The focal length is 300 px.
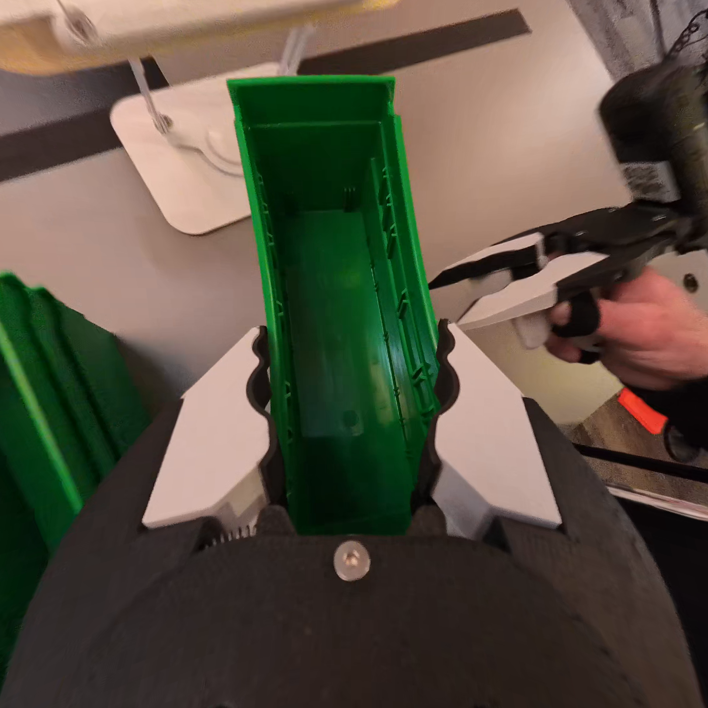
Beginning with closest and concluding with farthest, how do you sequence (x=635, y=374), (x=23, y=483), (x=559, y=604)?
(x=559, y=604) → (x=635, y=374) → (x=23, y=483)

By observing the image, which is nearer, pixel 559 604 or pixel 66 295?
pixel 559 604

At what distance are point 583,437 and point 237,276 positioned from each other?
1.794 metres

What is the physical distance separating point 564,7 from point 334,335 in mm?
759

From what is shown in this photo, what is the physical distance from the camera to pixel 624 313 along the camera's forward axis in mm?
200

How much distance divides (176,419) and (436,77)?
0.580 meters

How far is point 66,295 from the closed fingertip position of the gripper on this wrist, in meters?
0.327

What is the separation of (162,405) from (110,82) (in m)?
0.365

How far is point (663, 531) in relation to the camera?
9.39 inches

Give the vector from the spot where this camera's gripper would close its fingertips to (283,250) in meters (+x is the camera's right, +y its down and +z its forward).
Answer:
(-0.060, -0.073, 0.104)

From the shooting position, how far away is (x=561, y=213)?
0.464 m

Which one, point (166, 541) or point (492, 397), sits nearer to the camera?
point (166, 541)

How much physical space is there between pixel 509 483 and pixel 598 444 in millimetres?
1931

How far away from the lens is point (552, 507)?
0.060m

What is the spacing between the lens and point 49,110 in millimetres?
314

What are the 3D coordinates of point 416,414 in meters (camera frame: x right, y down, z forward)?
(0.040, 0.039, 0.190)

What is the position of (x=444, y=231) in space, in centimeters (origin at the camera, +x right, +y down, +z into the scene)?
(12.5, -17.0, 41.2)

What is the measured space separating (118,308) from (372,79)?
1.015 ft

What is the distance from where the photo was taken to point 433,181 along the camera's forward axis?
1.366ft

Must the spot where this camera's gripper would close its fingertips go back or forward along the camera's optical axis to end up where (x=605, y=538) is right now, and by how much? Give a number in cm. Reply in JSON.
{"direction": "back", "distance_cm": 9.6}

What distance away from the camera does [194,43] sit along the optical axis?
19.8 centimetres

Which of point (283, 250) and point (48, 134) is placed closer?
point (283, 250)

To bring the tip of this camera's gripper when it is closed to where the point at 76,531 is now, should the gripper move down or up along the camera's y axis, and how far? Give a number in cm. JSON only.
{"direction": "down", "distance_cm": 4.9}

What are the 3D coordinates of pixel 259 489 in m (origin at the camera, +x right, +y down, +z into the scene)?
(-0.022, 0.032, 0.069)

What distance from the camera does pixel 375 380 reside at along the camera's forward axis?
229 millimetres

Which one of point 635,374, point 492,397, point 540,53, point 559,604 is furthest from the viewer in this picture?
point 540,53

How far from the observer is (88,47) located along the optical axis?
17.1cm
